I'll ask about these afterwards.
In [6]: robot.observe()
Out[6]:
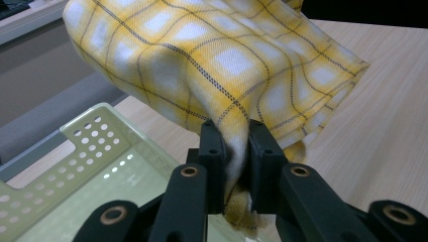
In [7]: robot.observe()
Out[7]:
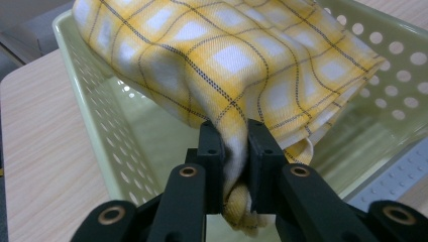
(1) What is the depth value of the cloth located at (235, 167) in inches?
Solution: 3.4
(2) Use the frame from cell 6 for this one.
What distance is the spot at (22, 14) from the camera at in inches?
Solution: 44.8
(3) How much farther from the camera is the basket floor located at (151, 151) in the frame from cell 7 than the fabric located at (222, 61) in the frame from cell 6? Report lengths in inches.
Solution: 5.0
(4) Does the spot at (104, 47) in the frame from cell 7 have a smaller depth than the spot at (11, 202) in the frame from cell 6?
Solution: Yes.
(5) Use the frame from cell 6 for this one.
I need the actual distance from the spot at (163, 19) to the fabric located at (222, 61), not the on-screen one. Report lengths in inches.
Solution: 1.6
